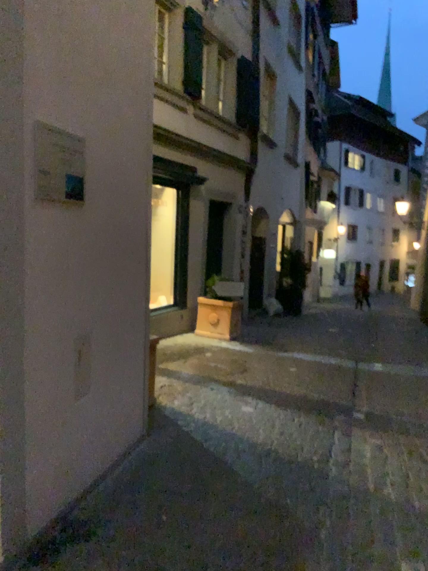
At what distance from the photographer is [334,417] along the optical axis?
3.76 m

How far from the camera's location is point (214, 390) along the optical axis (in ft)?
13.6

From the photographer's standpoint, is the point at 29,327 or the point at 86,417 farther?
the point at 86,417

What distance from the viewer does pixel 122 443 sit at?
280 cm

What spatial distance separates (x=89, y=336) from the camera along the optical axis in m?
2.34

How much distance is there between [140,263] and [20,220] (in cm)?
103

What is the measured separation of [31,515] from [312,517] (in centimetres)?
129

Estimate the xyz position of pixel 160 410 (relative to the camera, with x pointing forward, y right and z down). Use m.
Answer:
(3.60, -0.40, 0.99)

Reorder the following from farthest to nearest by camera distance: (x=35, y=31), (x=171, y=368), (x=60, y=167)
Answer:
(x=171, y=368), (x=60, y=167), (x=35, y=31)

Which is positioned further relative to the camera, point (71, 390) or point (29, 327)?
point (71, 390)

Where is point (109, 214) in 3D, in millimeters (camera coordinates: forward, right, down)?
(2500, -543, -340)

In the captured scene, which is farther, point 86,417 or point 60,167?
point 86,417

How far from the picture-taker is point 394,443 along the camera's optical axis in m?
3.28

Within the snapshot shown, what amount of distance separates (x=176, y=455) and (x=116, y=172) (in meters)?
1.68

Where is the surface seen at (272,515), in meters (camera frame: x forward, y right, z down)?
(2.31, 0.28, 1.14)

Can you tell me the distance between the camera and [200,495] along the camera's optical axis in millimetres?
2434

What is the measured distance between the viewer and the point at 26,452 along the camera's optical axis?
1892 millimetres

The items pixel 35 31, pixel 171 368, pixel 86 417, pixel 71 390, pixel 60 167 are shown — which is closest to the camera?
pixel 35 31

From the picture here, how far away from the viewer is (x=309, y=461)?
2.93m

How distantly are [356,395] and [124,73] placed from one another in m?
3.28

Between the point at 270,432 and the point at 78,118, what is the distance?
2.37 metres

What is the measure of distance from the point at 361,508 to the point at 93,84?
246 cm

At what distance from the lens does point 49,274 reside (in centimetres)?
196
